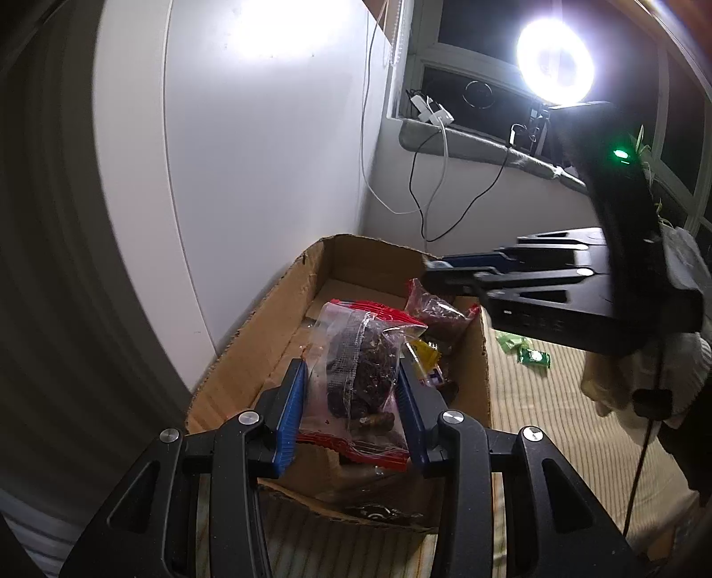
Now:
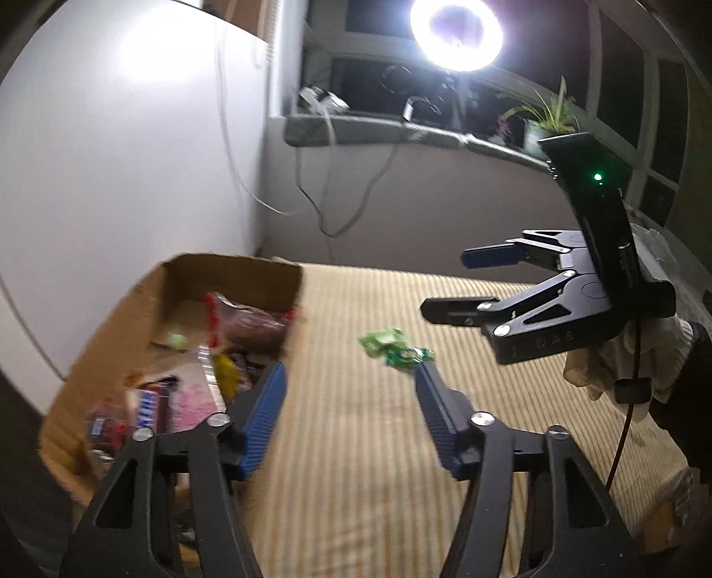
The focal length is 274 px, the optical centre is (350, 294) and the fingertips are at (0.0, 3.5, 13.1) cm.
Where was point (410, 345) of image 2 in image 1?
[532, 348]
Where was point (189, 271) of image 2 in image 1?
[345, 252]
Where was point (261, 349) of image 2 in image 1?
[446, 337]
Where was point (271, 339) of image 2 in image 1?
[457, 329]
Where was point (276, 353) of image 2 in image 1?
[459, 343]
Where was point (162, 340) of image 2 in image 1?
[314, 316]
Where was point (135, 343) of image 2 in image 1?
[293, 315]
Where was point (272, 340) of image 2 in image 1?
[457, 330]
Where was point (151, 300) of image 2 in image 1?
[310, 275]
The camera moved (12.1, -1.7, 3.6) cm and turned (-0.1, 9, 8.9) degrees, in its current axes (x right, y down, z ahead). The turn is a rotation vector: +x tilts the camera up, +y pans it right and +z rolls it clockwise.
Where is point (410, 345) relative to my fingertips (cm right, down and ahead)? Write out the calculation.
Same point in image 1: (532, 348)
Lens distortion: too large to triangulate
Depth ~ 27.0 cm
Right of the camera ~ 6.1 cm
Down from the camera ~ 5.2 cm
Offset = (right, down, depth) - fingertips = (6.1, 5.2, 27.0) - (0.0, 3.5, 13.1) = (6.1, 1.7, 13.9) cm
Between the fingers? no
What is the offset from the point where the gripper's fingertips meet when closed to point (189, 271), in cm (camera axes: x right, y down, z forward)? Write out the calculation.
Same point in image 1: (345, 252)
Lens distortion: too large to triangulate
Depth ~ 26.9 cm
Right of the camera ~ -18.1 cm
Down from the camera ~ -2.6 cm
Offset = (right, down, depth) - fingertips = (-18.1, -2.6, 26.9) - (0.0, 3.5, 13.1) = (-18.1, -6.1, 13.8) cm
Between the fingers? no
